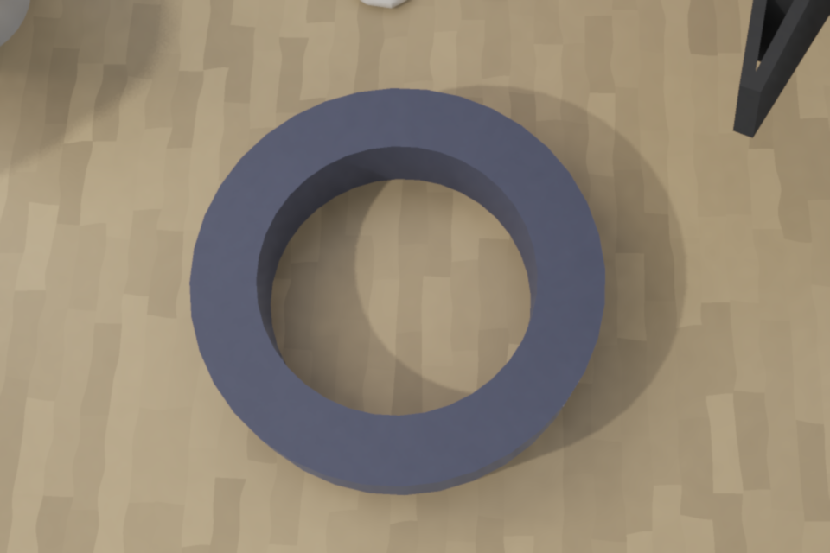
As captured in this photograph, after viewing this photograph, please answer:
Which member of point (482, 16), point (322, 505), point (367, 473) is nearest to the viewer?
point (367, 473)

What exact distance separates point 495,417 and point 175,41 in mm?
161

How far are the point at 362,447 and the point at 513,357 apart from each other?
46 millimetres

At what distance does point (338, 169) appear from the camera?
29.6 cm

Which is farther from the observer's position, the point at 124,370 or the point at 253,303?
the point at 124,370

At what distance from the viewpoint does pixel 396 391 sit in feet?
0.965

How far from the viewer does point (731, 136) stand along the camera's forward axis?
31.4 cm

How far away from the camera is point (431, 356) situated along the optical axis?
0.297 m

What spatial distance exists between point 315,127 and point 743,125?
13.9cm

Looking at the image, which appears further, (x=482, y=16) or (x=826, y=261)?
(x=482, y=16)

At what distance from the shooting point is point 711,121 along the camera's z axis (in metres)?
0.316

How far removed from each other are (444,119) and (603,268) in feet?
0.201

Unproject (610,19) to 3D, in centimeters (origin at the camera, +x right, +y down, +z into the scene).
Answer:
(6.2, -8.1, 32.7)

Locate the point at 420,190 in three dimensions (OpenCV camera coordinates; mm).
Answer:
(2, -26, 312)

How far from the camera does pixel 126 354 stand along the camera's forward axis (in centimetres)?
30.0

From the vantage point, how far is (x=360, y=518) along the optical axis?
0.932 ft

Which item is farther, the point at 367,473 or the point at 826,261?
the point at 826,261

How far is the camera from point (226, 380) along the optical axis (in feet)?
0.893

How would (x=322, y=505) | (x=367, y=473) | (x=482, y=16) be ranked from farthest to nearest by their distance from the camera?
(x=482, y=16) > (x=322, y=505) > (x=367, y=473)

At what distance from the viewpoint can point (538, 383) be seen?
0.269 meters

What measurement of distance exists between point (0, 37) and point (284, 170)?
0.112 m

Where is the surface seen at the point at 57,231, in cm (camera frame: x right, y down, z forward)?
(-10.8, -1.4, 31.2)

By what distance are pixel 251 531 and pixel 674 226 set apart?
0.493ft
